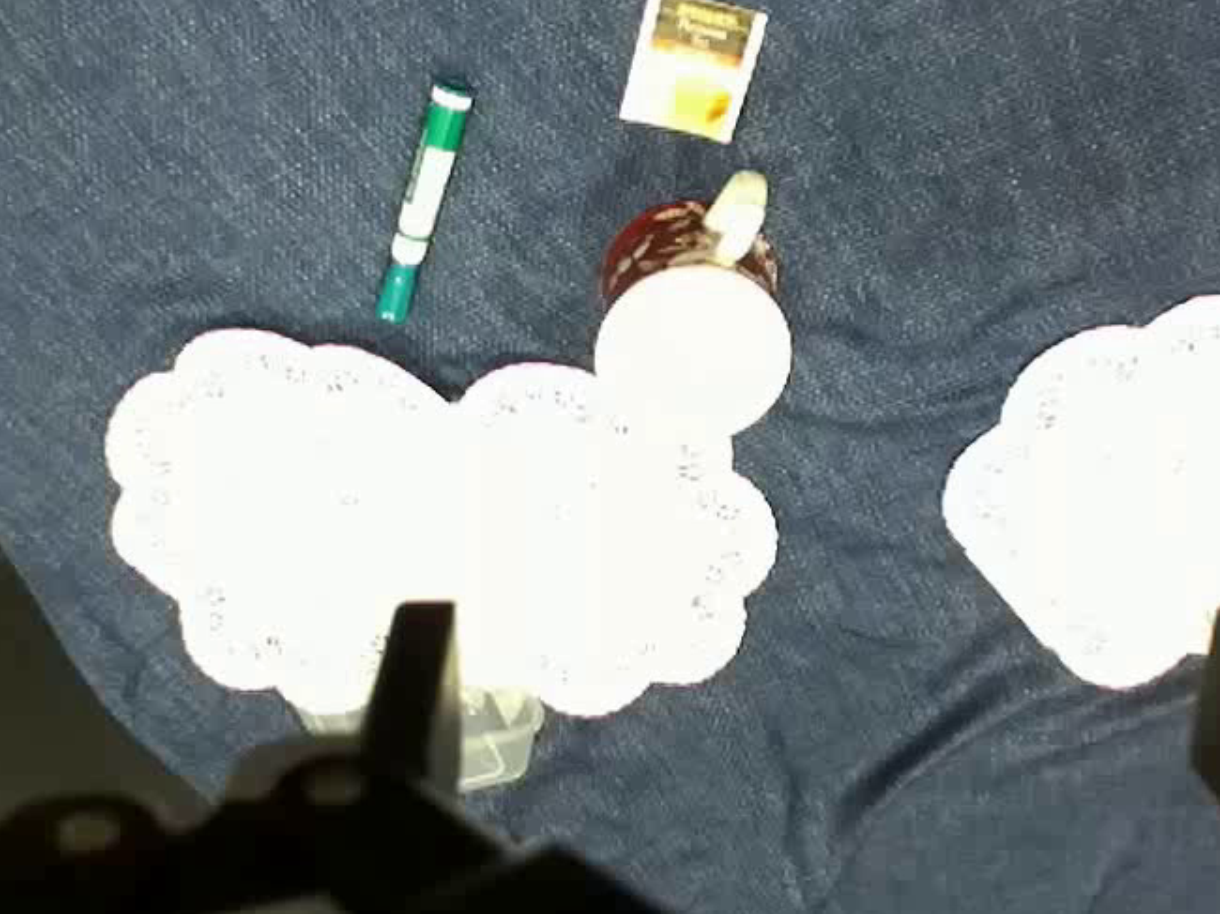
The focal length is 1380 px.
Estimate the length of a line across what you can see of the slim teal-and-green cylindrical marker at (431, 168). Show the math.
Actual size: about 13.4 cm
Opposite edges: (390, 322), (454, 86)
Size in the image = sqrt((454 - 390)^2 + (322 - 86)^2) = 245 px
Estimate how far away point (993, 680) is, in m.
0.88
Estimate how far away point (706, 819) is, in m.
0.96
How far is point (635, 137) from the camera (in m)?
0.70
